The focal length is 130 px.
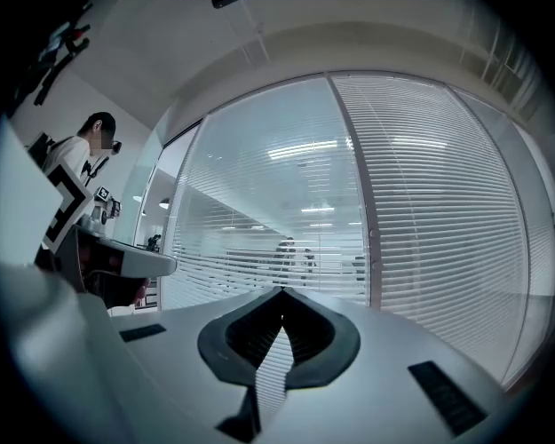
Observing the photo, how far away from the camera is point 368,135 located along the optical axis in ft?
1.31

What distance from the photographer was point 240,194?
0.54 meters

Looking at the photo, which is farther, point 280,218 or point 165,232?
point 165,232

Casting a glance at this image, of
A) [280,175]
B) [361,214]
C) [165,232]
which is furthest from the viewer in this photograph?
[165,232]

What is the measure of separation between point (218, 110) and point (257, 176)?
84.5cm

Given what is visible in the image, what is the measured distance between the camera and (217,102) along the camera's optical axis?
86.8cm

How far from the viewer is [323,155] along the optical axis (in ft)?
1.48

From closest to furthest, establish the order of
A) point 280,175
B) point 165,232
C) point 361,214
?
point 361,214 < point 280,175 < point 165,232

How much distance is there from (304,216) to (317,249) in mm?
116

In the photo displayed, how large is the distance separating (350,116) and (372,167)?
0.918 feet

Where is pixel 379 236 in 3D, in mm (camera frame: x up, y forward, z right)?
(-43, 325, 289)

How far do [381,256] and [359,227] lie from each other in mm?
104

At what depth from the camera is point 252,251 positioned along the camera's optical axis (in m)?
0.46

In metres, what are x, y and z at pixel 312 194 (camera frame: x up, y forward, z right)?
(0.094, 0.437, 0.117)

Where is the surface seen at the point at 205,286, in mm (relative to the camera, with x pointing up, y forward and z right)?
(-272, 498, -303)

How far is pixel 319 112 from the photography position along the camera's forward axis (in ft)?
1.66

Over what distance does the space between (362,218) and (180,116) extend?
1.86m

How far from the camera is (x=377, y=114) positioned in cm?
40.3

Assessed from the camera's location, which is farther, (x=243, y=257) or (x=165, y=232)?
(x=165, y=232)

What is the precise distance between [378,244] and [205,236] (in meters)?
0.64

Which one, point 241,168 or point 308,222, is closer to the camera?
point 308,222

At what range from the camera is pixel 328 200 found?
1.357 feet

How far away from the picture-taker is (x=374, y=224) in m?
0.34
